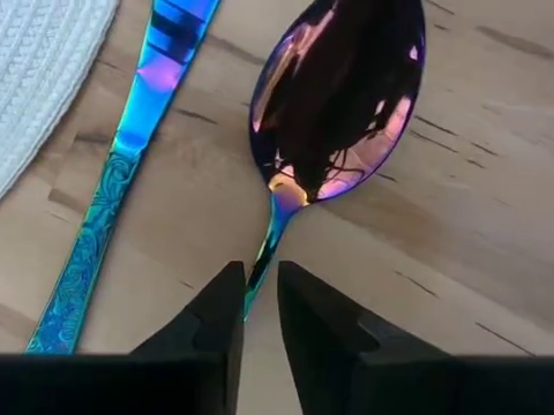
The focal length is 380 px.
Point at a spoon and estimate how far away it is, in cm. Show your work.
Location: (341, 76)
Edges: (251, 112), (366, 178)
Size in pixels = sqrt((366 - 251)^2 + (178 - 112)^2) = 133 px
Actual size ≈ 3.8 cm
Distance from the camera = focal length * actual size / size in pixels = 380 * 3.8 / 133 = 10.9 cm
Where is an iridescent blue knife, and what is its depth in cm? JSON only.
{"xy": [181, 16], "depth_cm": 11.2}
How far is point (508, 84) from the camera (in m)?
0.105
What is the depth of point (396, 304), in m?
0.118
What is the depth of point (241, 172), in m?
0.117
